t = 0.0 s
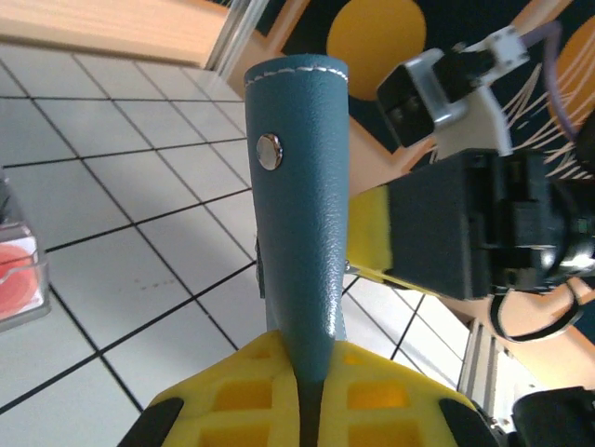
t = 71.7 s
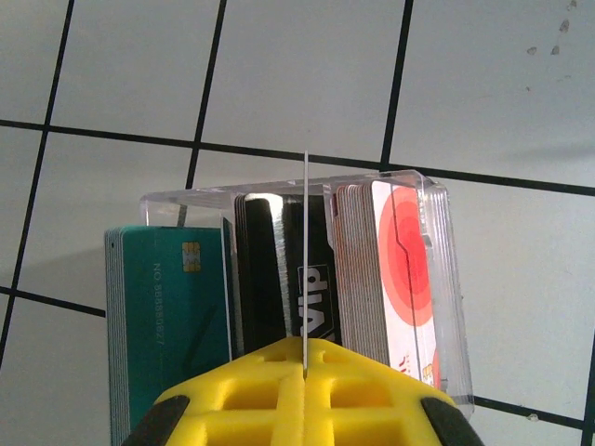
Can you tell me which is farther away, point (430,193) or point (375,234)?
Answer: point (430,193)
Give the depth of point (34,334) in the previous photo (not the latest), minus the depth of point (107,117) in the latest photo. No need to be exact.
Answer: 5 cm
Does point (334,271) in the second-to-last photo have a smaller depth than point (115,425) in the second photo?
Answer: yes
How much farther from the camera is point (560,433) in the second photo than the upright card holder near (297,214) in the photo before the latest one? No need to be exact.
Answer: 9 cm
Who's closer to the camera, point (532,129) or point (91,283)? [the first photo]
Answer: point (91,283)
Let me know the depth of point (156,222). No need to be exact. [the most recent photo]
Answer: 20 cm
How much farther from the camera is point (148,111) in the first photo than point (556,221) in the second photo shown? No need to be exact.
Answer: 36 cm
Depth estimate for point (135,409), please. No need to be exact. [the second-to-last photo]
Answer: 6 cm
